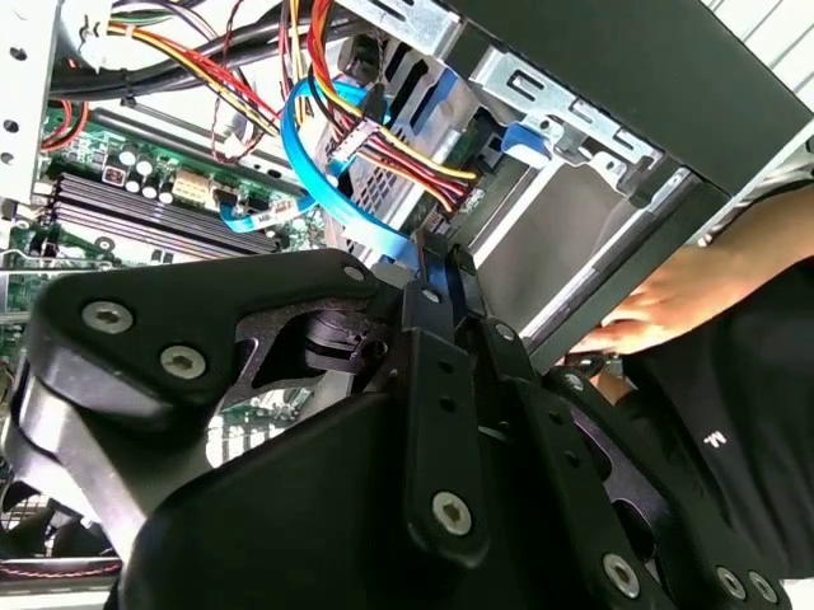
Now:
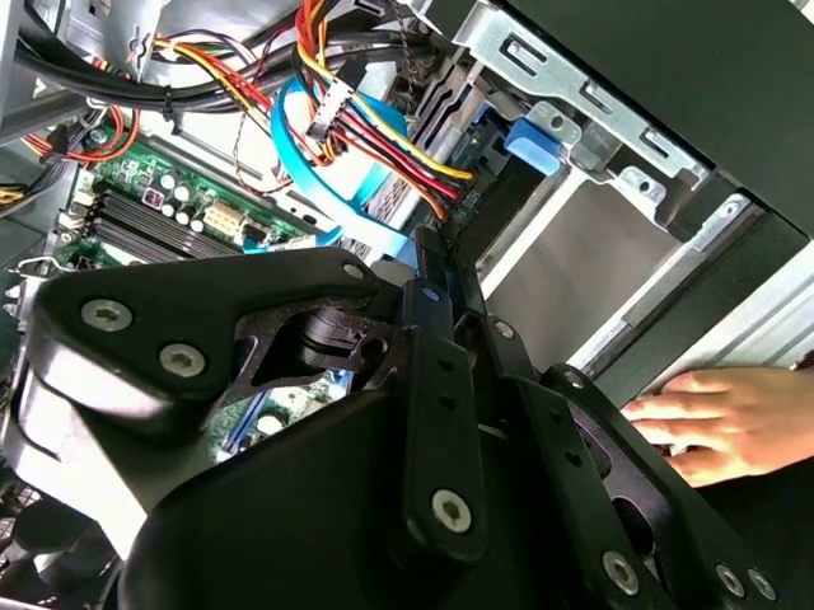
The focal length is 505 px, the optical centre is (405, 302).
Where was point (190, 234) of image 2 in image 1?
[158, 206]
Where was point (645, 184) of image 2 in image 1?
[611, 163]
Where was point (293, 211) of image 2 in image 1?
[257, 168]
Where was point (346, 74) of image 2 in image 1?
[372, 111]
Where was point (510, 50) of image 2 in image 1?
[515, 82]
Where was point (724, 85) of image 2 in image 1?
[679, 96]
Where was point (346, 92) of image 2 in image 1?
[374, 127]
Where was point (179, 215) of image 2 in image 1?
[146, 190]
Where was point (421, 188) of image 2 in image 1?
[430, 187]
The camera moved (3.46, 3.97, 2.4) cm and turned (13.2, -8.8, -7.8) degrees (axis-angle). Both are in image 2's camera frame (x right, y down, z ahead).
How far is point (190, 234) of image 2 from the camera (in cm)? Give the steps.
Same point in image 1: (158, 206)
Lens distortion: small
With the camera's turn undone = (158, 206) rotated by (-13.2, 8.8, 7.8) degrees = (259, 301)
Shift in x = 259 − 190 = 69 px
Pixels from centre = 259 − 405 = -146 px
Depth = (focal length × move right − pixels from centre × move ahead) ÷ shift = (505 × 3.46 − (-146) × 2.4) ÷ 69 = (1747.3 − (-350.4)) ÷ 69 = 2097.7 ÷ 69 = 30.4 cm
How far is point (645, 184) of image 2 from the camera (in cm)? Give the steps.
Same point in image 1: (611, 163)
Lens distortion: small
With the camera's turn undone = (611, 163) rotated by (-13.2, 8.8, 7.8) degrees = (710, 312)
Shift in y = 312 − 184 = 128 px
Pixels from centre = 312 − 302 = 10 px
Depth = (focal length × move down − pixels from centre × move ahead) ÷ shift = (505 × 3.97 − 10 × 2.4) ÷ 128 = (2004.85 − 24) ÷ 128 = 1980.85 ÷ 128 = 15.5 cm
